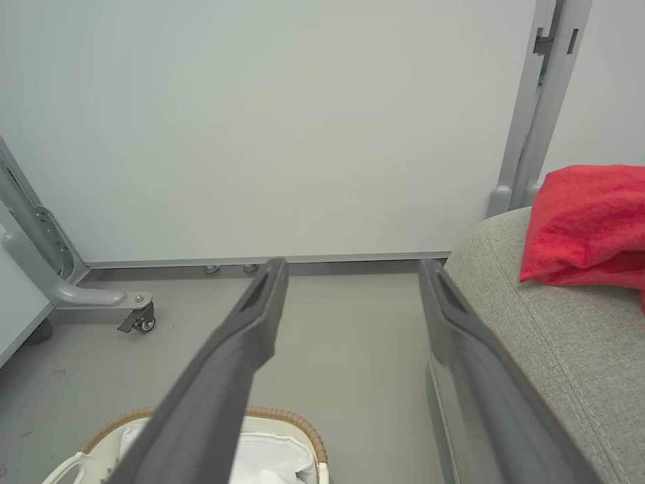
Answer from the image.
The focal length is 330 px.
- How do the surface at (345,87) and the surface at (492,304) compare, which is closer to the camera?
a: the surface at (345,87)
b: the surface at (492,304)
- b
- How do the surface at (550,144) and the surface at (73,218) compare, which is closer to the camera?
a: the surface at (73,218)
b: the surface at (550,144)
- b
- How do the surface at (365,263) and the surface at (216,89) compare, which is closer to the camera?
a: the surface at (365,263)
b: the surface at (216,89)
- b
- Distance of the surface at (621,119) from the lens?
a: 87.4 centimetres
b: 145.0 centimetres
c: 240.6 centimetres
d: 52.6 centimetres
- d
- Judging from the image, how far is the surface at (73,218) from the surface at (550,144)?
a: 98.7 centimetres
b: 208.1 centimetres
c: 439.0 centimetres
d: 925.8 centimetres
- a
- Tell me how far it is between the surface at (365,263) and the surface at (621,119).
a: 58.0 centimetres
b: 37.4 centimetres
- a
